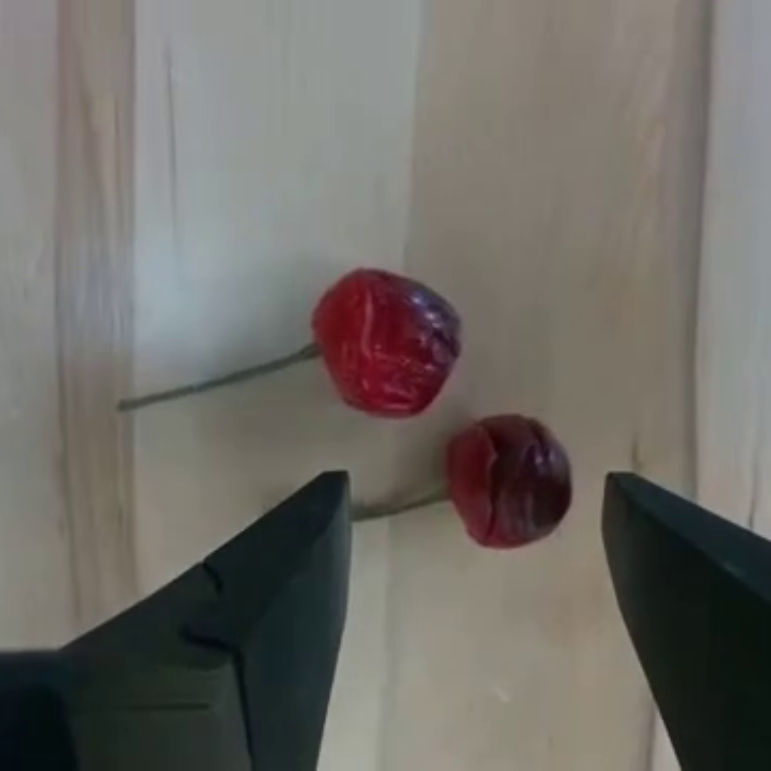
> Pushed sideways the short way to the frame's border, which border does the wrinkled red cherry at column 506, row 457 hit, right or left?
right
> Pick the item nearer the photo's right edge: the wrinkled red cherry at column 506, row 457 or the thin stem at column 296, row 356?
the wrinkled red cherry
